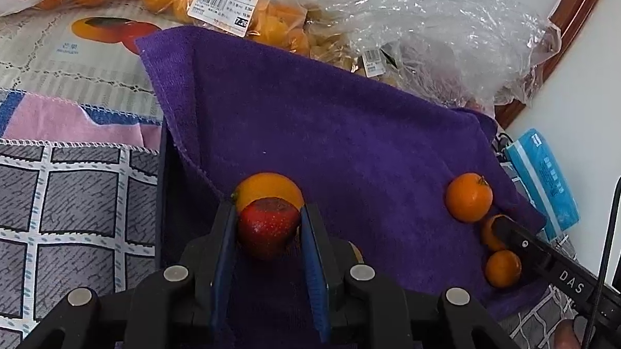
<question>Based on real dimensions, which is larger, the orange seen at (469, 196) or the small red fruit seen at (268, 221)?</question>
<answer>the orange</answer>
<question>The small red fruit seen at (268, 221) is fixed. To meet it, should the purple towel seen at (369, 151) go farther from the camera or closer to the camera? Reply with one of those two words.</question>
<answer>closer</answer>
<question>Which way along the image's horizontal axis does the purple towel seen at (369, 151) need to go to meet the small red fruit seen at (268, 221)? Reply with left or right.</question>
<answer>left</answer>
<question>I need the image direction: is the small red fruit seen at (268, 221) up or down from the purple towel seen at (369, 151) in this shot?</question>
<answer>down</answer>
